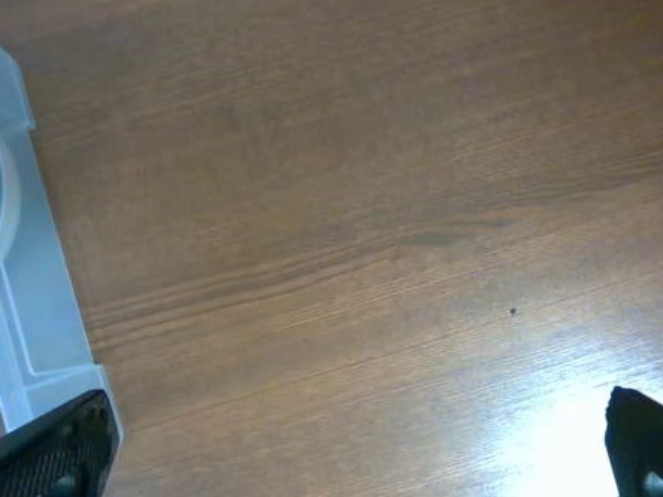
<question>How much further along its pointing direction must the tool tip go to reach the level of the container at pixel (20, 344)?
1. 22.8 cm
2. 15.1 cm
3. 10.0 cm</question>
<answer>2</answer>
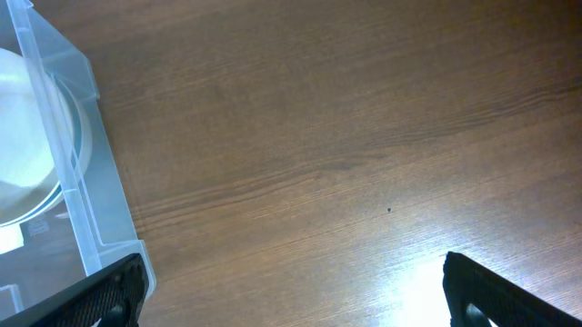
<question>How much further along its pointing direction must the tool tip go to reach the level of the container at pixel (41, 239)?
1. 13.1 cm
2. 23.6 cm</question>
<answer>2</answer>
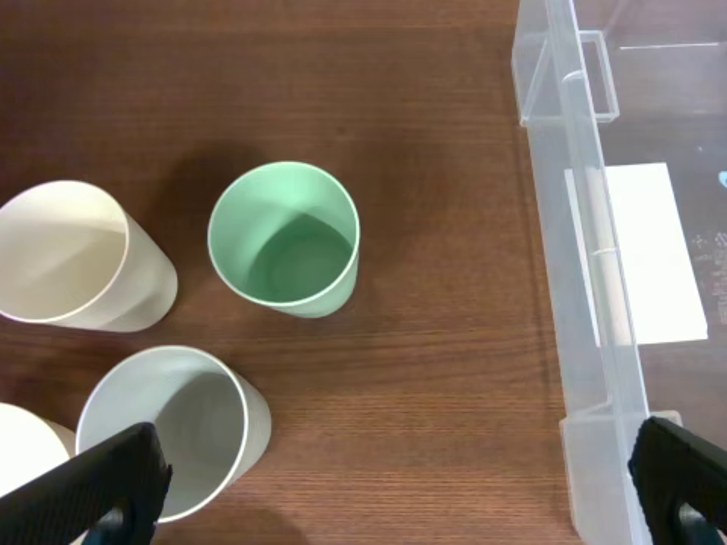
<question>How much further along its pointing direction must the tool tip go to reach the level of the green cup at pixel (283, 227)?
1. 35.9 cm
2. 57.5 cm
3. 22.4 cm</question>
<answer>3</answer>
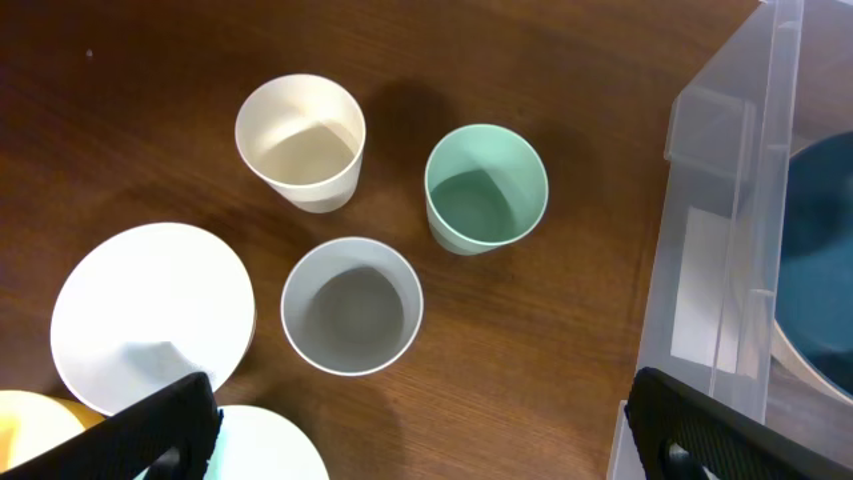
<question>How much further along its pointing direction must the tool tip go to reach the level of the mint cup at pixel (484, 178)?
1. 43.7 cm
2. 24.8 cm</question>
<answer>2</answer>
